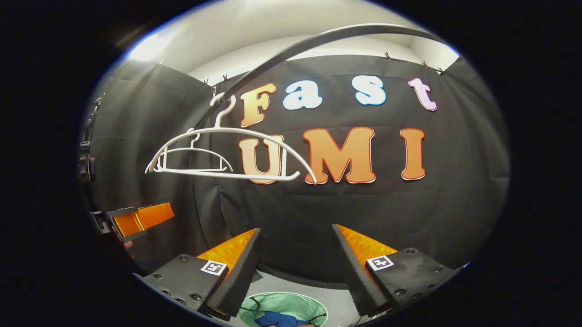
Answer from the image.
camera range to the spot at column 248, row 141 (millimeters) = 971
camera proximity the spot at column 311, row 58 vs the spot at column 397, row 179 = spot at column 397, row 179
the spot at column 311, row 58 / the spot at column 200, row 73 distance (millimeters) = 1519
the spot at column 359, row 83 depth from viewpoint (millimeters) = 700
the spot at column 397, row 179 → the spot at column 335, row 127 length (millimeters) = 480
